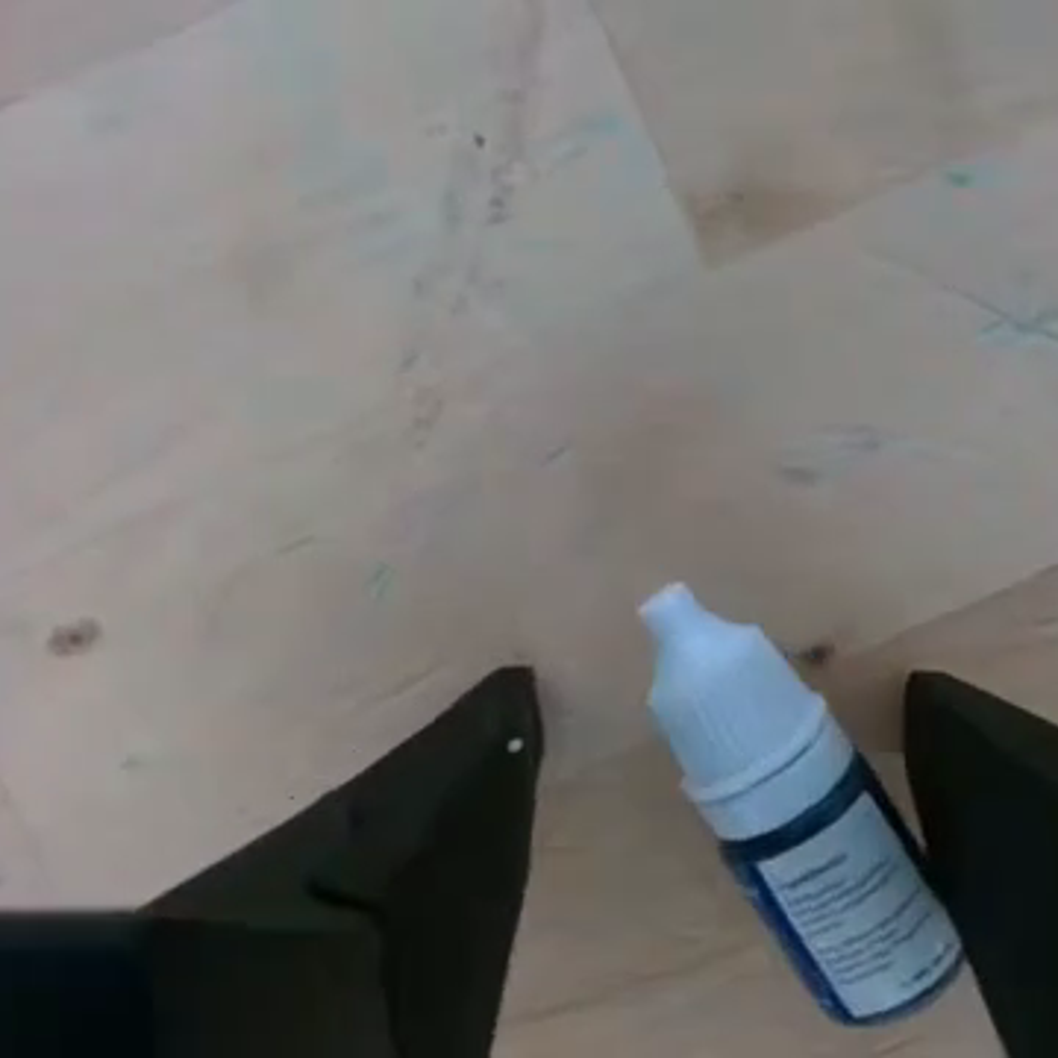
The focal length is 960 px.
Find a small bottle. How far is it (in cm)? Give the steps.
Position in the image: (783, 789)
Opposite edges: (720, 839), (859, 757)
Span in pixels = sqrt((859 - 720)^2 + (839 - 757)^2) = 161 px
Physical span ≈ 1.5 cm
Distance = focal length * physical span / span in pixels = 960 * 1.5 / 161 = 8.9 cm
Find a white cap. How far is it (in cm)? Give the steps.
Position in the image: (745, 721)
Opposite edges: (664, 737), (785, 664)
Span in pixels = sqrt((785 - 664)^2 + (737 - 664)^2) = 141 px
Physical span ≈ 1.3 cm
Distance = focal length * physical span / span in pixels = 960 * 1.3 / 141 = 8.9 cm
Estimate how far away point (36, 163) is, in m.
0.088
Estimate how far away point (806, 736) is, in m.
0.086
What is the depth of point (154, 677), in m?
0.095
